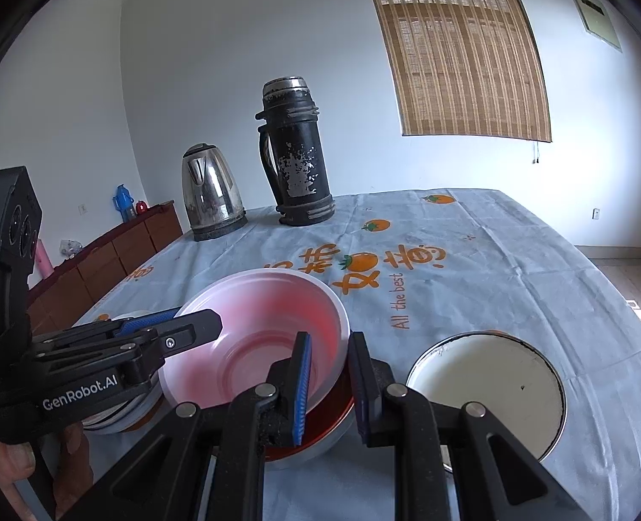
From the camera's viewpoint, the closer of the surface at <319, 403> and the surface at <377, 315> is the surface at <319, 403>.
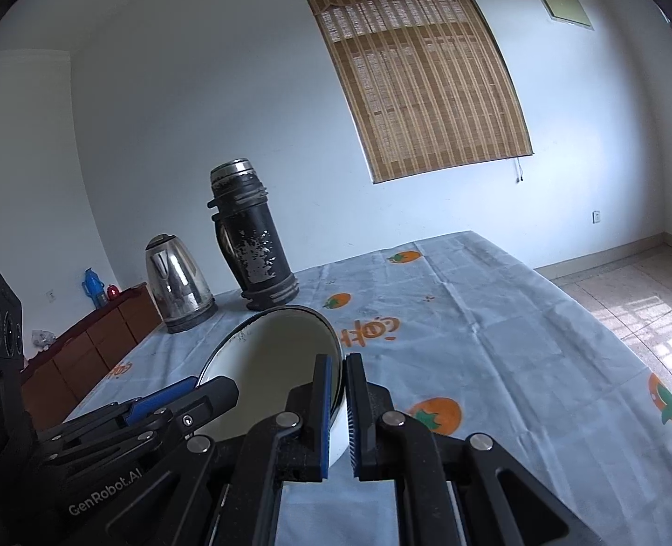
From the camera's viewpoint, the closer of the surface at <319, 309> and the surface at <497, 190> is the surface at <319, 309>.
